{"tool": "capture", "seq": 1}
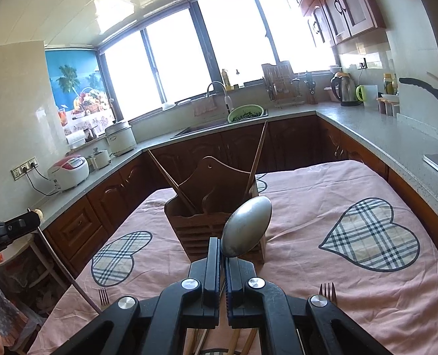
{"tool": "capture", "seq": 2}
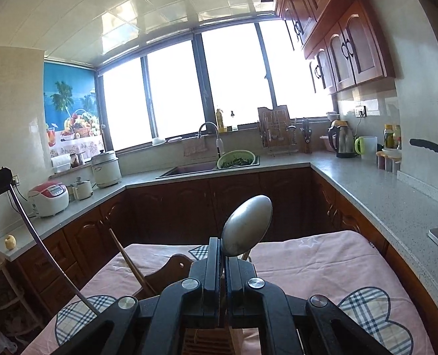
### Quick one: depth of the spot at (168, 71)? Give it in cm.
203.5

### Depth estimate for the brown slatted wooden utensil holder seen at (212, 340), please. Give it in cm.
20.2

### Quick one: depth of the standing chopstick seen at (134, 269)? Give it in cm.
26.8

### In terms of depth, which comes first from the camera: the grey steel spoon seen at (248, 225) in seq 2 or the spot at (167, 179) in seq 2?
grey steel spoon seen at (248, 225) in seq 2

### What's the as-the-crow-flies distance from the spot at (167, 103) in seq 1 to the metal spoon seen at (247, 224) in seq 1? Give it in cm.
231.6

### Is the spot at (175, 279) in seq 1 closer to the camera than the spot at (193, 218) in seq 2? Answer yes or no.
Yes.

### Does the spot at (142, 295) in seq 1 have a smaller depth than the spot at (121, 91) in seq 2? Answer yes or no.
Yes.

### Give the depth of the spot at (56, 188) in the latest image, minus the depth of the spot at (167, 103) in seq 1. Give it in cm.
-110.1

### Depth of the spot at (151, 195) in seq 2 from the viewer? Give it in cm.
155.4

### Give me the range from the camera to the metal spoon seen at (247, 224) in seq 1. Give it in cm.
9.9

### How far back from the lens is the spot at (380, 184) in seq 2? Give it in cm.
67.2

